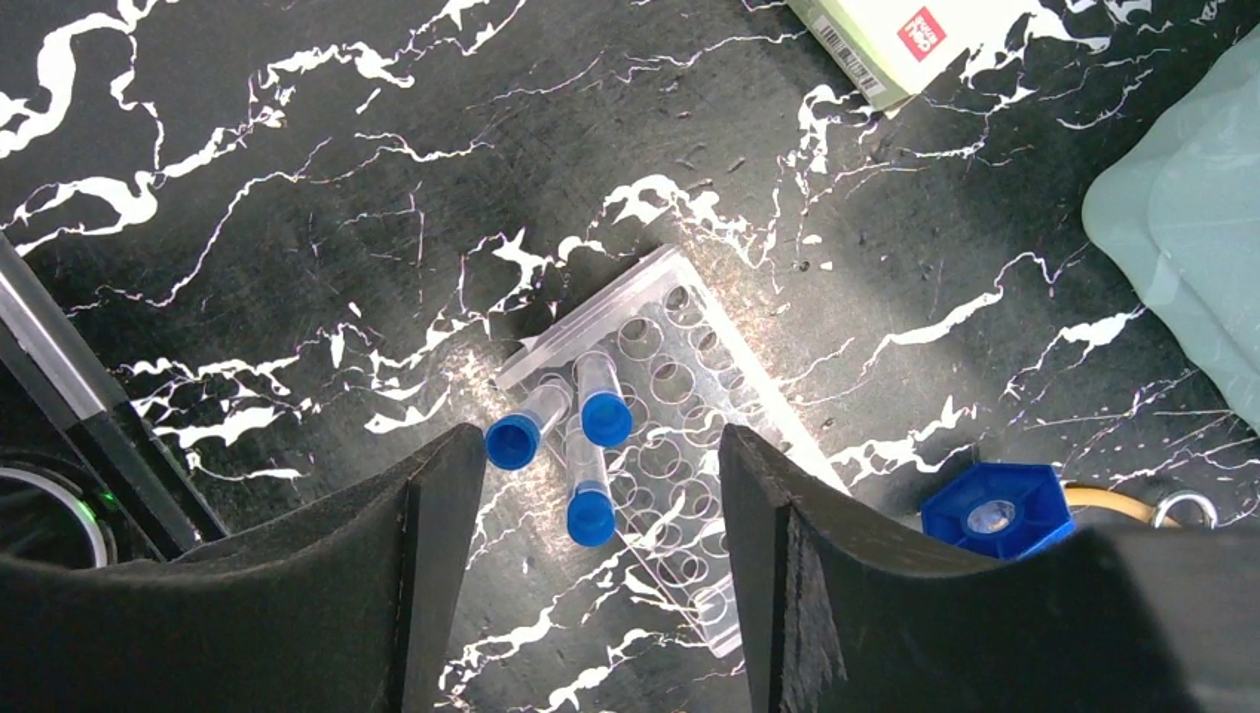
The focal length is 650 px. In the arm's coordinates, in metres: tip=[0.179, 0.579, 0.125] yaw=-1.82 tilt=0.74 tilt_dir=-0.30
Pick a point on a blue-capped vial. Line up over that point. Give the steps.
Blue-capped vial: at (605, 412)
Going straight down, the gripper lands at: (596, 423)
Offset right in the image ~ 0.002 m
Offset up in the image ~ 0.003 m
Image right, in the arm's axes = (cos(yaw), sin(yaw)) = (cos(-1.82), sin(-1.82)) = (-0.247, -0.969)
Image up, in the arm's axes = (-sin(yaw), cos(yaw)) = (0.969, -0.247)
Move = offset right * image right + offset up * image up = 0.002 * (-0.247, -0.969) + 0.003 * (0.969, -0.247) = (0.002, -0.003) m
Target = tip + move = (0.179, 0.579) + (0.002, -0.003) = (0.181, 0.576) m
Distance to move = sqrt(0.002**2 + (-0.003)**2) = 0.004 m
Lined up before the move (within 0.02 m)? 0.004 < 0.02, so yes
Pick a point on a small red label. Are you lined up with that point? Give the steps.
Small red label: at (920, 33)
Going straight down, the gripper lands at: (596, 423)
Offset right in the image ~ 0.103 m
Offset up in the image ~ 0.113 m
Image right, in the arm's axes = (cos(yaw), sin(yaw)) = (cos(-1.82), sin(-1.82)) = (-0.247, -0.969)
Image up, in the arm's axes = (-sin(yaw), cos(yaw)) = (0.969, -0.247)
Move = offset right * image right + offset up * image up = 0.103 * (-0.247, -0.969) + 0.113 * (0.969, -0.247) = (0.084, -0.128) m
Target = tip + move = (0.179, 0.579) + (0.084, -0.128) = (0.263, 0.451) m
Distance to move = sqrt(0.084**2 + (-0.128)**2) = 0.153 m
Lined up (within 0.02 m)? 0.153 >= 0.02, so no
